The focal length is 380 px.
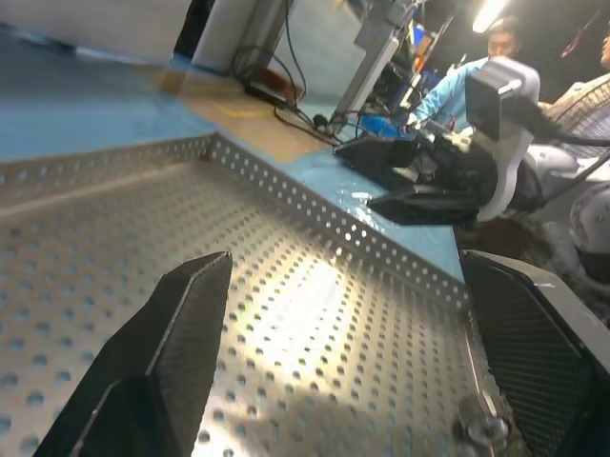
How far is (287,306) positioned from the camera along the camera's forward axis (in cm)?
30.8

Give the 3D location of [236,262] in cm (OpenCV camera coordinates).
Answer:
(-5.7, 2.8, 32.5)

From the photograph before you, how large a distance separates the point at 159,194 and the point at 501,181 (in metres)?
0.30

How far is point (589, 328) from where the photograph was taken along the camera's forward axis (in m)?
0.06

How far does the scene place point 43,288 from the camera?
210mm

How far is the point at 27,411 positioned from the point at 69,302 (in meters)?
0.07

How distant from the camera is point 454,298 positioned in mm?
450

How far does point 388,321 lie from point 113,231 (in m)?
0.26

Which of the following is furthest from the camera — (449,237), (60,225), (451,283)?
(449,237)

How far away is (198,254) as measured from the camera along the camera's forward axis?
306mm

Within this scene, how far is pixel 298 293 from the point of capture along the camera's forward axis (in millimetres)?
331

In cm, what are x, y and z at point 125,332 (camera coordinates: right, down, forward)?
(-3.1, 1.8, 6.6)

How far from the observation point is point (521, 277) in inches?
3.05

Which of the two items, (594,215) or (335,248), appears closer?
(594,215)

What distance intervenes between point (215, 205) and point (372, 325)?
199mm

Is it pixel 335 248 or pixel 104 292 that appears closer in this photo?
pixel 104 292

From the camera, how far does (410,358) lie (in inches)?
12.84

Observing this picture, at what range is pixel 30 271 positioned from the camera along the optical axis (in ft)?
0.71

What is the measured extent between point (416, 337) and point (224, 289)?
1.001 ft

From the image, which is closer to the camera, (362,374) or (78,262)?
(78,262)

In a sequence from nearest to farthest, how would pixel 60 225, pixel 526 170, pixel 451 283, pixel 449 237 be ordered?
pixel 60 225
pixel 526 170
pixel 451 283
pixel 449 237

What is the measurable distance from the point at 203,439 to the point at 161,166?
292 mm

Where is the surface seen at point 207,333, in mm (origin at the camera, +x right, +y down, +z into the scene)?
(-21, 23, 84)
